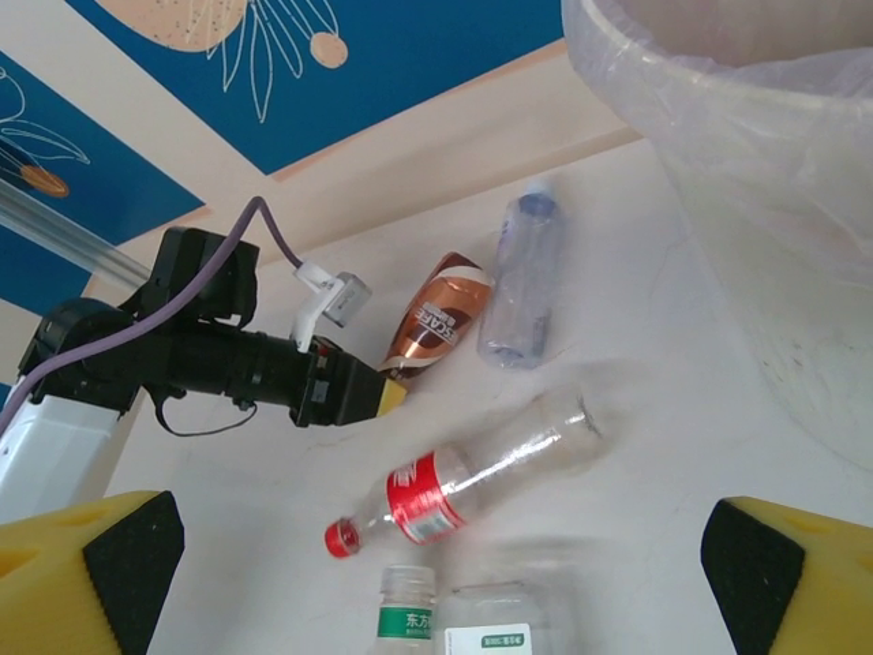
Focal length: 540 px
In a list sorted by increasing x-coordinate, would an object exactly at the image centre come before or after the bin at pixel (750, 92)?
Options: before | after
before
Which half of the picture would contain the part of the bin at pixel (750, 92), left or right, after a flip that keeps the top and bottom edges where they are?
Options: right | left
left
